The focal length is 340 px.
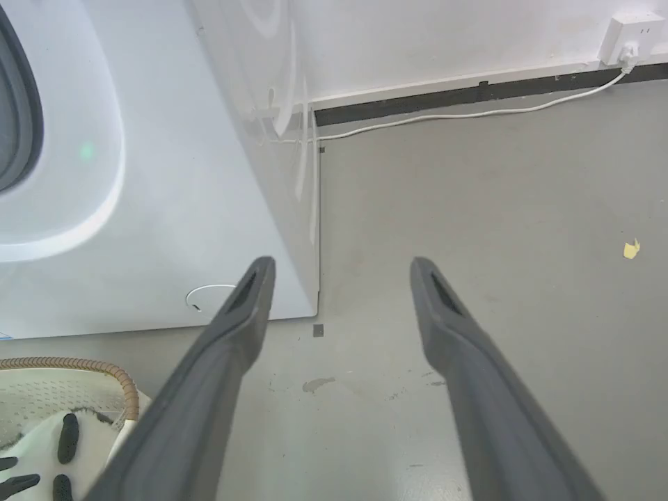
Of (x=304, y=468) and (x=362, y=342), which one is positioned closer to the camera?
(x=304, y=468)

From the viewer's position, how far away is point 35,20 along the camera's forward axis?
0.206 m

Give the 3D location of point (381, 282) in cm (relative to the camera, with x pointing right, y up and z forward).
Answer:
(7.7, -5.2, 56.3)

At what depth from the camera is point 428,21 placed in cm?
66.2

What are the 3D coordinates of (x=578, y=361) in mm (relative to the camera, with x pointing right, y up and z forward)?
(323, -147, 447)

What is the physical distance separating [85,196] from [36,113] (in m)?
0.088

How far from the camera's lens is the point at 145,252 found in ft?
1.212

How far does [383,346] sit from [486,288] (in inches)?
7.28

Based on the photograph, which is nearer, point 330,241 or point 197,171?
point 197,171

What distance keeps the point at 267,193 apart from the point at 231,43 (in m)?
0.120

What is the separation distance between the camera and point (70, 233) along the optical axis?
36.1cm

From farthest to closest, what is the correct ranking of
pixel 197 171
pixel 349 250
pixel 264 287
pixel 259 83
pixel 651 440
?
1. pixel 349 250
2. pixel 651 440
3. pixel 259 83
4. pixel 197 171
5. pixel 264 287

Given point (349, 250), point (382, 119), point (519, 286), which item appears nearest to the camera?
point (519, 286)

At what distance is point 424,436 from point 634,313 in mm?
345

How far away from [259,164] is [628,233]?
1.964ft

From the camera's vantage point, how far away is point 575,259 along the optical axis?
21.00 inches

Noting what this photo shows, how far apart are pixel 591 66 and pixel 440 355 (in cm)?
91.8

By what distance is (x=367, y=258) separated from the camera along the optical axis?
23.48 inches

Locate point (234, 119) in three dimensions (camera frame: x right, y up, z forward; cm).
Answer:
(-7.3, 9.6, 24.8)

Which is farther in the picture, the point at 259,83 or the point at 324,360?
the point at 324,360

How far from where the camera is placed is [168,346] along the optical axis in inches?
21.34

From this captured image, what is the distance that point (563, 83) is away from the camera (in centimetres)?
74.0

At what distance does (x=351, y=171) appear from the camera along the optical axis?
0.728m
